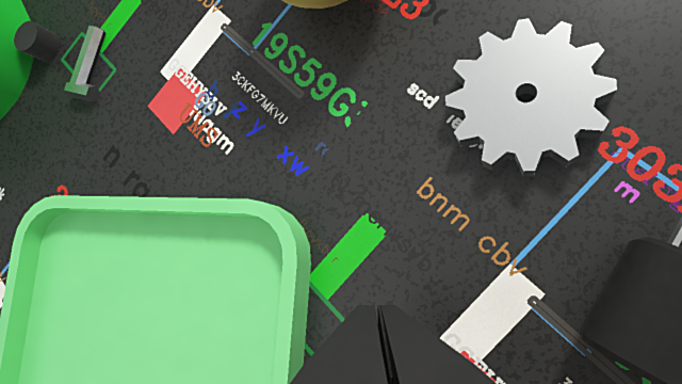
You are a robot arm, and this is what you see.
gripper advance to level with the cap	12.3 centimetres
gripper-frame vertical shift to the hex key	up by 7.5 centimetres
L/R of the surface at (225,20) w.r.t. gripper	left
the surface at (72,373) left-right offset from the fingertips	left by 12.5 centimetres
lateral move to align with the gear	right by 5.4 centimetres
